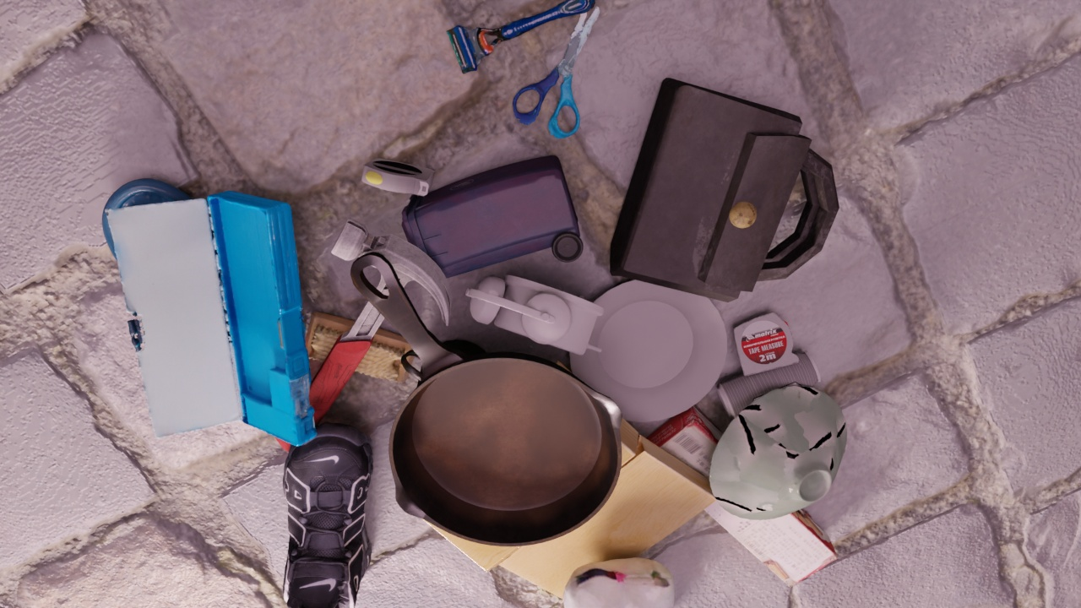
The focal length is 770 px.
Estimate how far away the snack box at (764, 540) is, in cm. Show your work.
Opposite edges: (663, 423), (818, 570)
Actual size: about 25.5 cm
Size in the image = sqrt((818 - 663)^2 + (570 - 423)^2) = 214 px
Distance from the camera = focal length * actual size / size in the image = 770 * 25.5 / 214 = 91.8 cm
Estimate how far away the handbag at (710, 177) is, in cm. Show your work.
Opposite edges: (632, 174), (829, 231)
Actual size: about 20.1 cm
Size in the image = sqrt((829 - 632)^2 + (231 - 174)^2) = 205 px
Distance from the camera = focal length * actual size / size in the image = 770 * 20.1 / 205 = 75.5 cm
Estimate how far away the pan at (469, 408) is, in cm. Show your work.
Opposite edges: (351, 275), (621, 444)
Actual size: about 30.9 cm
Size in the image = sqrt((621 - 351)^2 + (444 - 275)^2) = 319 px
Distance from the camera = focal length * actual size / size in the image = 770 * 30.9 / 319 = 74.6 cm
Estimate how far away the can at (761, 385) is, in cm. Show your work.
Opposite edges: (721, 400), (814, 366)
Actual size: about 11.1 cm
Size in the image = sqrt((814 - 721)^2 + (400 - 366)^2) = 99 px
Distance from the camera = focal length * actual size / size in the image = 770 * 11.1 / 99 = 86.3 cm
